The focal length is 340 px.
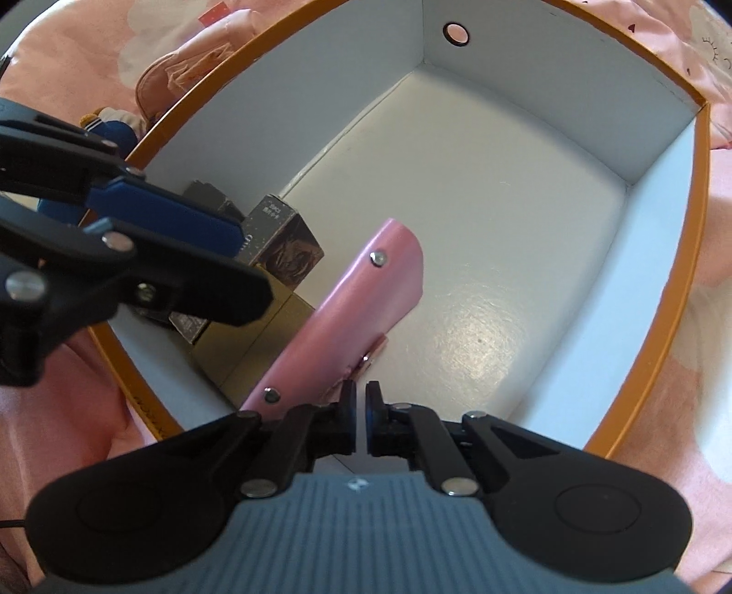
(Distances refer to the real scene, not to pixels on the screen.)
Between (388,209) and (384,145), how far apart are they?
54mm

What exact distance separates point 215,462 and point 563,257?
0.212m

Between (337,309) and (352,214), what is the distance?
0.369ft

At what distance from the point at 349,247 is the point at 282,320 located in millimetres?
74

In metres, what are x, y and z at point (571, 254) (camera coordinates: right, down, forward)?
(0.134, -0.033, 0.187)

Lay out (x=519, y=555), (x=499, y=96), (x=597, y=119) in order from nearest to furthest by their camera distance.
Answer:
(x=519, y=555), (x=597, y=119), (x=499, y=96)

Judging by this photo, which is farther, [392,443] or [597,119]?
[597,119]

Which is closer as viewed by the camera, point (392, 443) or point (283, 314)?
point (392, 443)

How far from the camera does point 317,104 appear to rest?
21.3cm

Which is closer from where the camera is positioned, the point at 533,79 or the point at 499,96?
the point at 533,79

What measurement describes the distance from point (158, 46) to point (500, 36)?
11.03 inches

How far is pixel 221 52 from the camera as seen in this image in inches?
6.86

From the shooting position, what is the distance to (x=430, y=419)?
0.292 feet

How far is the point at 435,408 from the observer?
0.187 m

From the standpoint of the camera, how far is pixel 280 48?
0.511ft

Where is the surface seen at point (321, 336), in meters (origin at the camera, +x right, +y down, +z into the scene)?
(-0.013, 0.010, 0.123)

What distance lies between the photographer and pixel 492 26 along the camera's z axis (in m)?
0.153

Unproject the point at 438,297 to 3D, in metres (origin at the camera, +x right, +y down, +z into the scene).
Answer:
(0.047, -0.006, 0.198)

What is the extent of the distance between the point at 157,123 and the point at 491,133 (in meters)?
0.216

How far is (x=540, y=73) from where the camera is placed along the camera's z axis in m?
0.161

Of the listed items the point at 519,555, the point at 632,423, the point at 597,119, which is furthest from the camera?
the point at 597,119

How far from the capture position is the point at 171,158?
15.7 centimetres

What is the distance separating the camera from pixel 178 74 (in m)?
0.186
